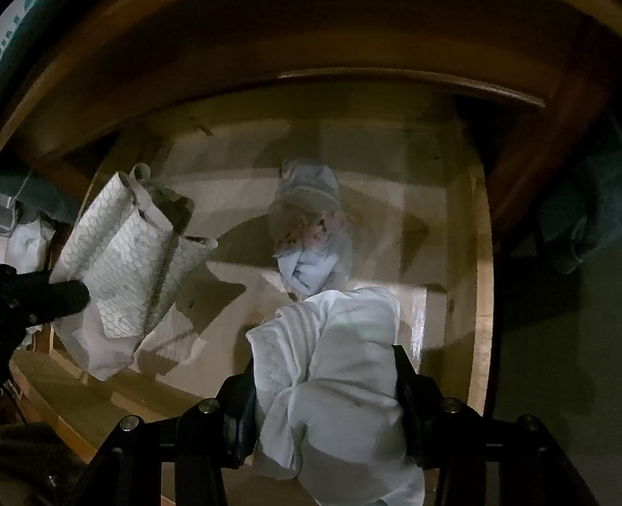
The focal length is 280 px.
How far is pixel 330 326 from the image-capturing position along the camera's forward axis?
0.351 ft

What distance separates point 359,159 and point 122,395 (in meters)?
0.277

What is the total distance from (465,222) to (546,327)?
14.9 cm

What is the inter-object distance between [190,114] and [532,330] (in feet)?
1.381

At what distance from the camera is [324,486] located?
0.203 ft

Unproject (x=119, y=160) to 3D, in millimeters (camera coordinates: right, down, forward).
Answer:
(-228, -115, 265)

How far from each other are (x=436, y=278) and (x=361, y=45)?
0.170 metres

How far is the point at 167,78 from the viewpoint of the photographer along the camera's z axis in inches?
4.26

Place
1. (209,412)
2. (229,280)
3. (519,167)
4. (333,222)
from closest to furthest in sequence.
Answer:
1. (209,412)
2. (519,167)
3. (333,222)
4. (229,280)

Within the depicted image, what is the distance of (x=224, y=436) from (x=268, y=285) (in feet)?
0.530

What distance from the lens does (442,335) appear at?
185 millimetres

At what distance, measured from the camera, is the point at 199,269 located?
24.5 cm

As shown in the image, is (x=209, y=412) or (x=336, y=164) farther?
(x=336, y=164)

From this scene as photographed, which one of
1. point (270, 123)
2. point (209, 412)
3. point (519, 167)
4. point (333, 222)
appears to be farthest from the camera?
point (270, 123)

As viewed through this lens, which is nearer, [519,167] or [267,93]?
[519,167]

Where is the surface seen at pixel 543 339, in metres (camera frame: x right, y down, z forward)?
(0.217, 0.076, 0.188)

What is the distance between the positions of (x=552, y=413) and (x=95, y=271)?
1.172 ft

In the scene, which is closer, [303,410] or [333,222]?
[303,410]

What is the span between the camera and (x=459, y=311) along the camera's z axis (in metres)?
0.156

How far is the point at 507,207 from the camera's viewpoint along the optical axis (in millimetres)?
156

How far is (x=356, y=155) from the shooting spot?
25.0 centimetres

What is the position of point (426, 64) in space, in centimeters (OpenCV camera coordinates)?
(4.4, -7.7, 8.8)

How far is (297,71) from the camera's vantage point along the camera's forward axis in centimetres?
10.6
